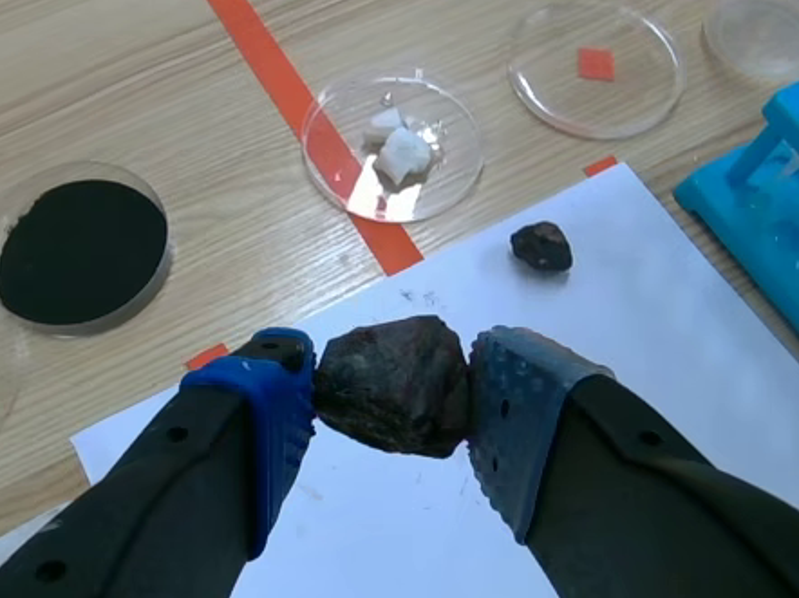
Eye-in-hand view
Q1. For the dark mineral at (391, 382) to have a smaller x coordinate than the black disc, which way must the x-axis increase across the image: left or right?
A1. Left

Q2. Starting from the centre of the picture, which direction leads toward the black disc, left or right?
A2. Left

Q3. If you rescaled a life-size picture of the dark mineral to the real size of the black disc, would it get bigger?
A3. Yes

Q4. Scanning this photo from top to bottom, which do you reach first, the black disc or the dark mineral?
A4. The black disc

Q5. To drag a selection box from the center of the dark mineral to the center of the black disc in top-origin pixel coordinates, would the y displacement be negative or positive?
A5. Negative

Q6. Judging sizes from this photo as if everything were the same distance away, would you overestimate or underestimate the size of the black disc relative to the dark mineral?
A6. Underestimate

